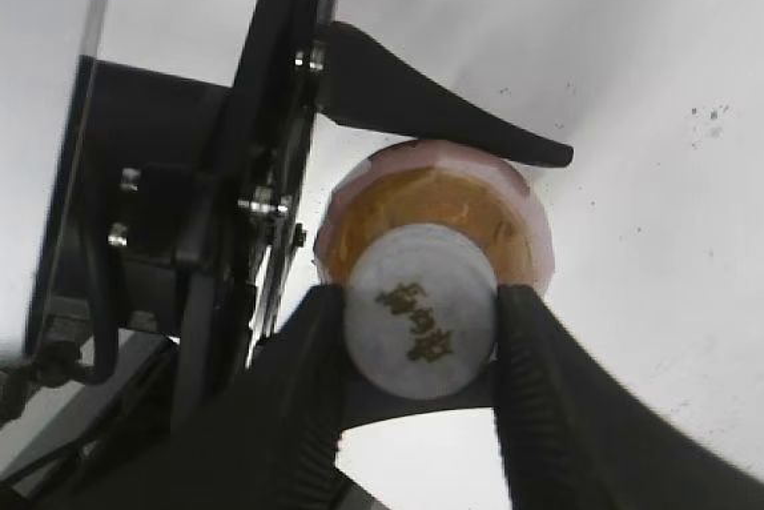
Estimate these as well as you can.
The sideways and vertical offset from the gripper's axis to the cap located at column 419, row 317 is 0.0 in to the left and 0.6 in up.
